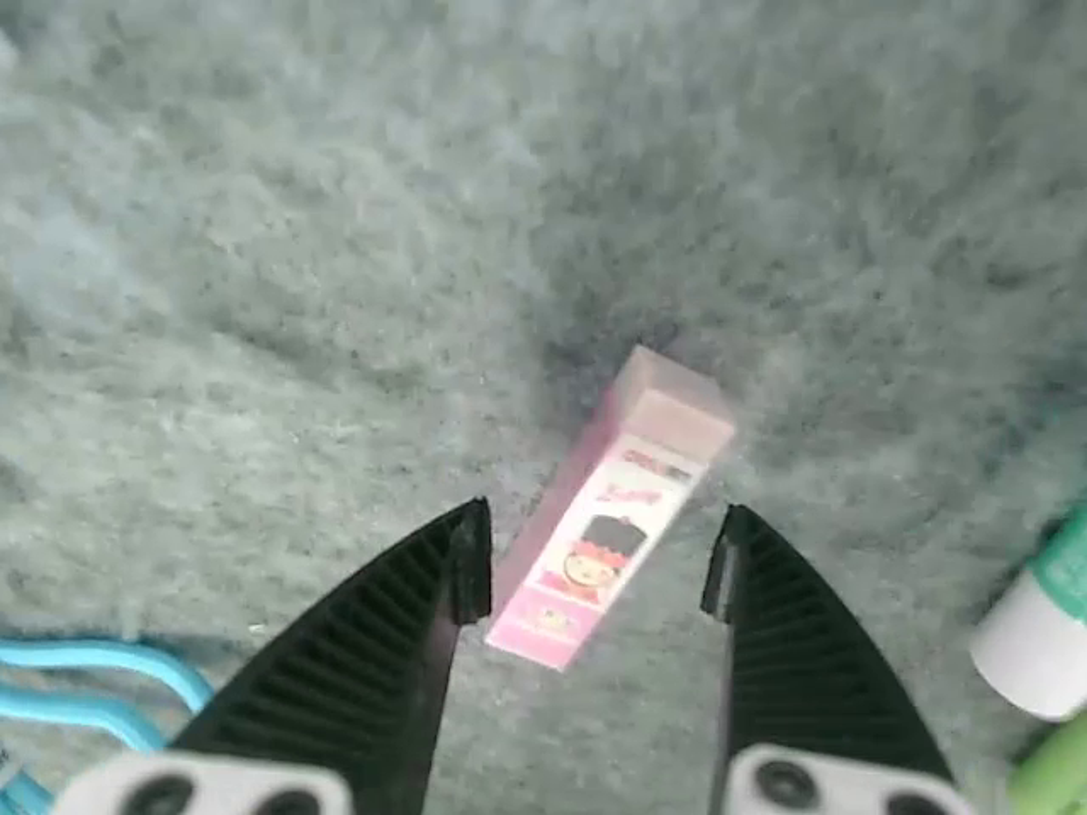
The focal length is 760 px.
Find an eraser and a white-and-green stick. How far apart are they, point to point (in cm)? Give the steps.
Eraser: at (610, 508), depth ≈ 12.3 cm
White-and-green stick: at (1033, 639), depth ≈ 14.1 cm
Difference in the image plane ≈ 8.3 cm
Depth difference = 14.1 - 12.3 = 1.8 cm
Straight-line distance = √(difference in the image plane² + depth difference²) = √(8.3² + 1.8²) = 8.5 cm
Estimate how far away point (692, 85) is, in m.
0.10
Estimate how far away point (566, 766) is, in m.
0.18
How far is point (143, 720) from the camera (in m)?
0.17
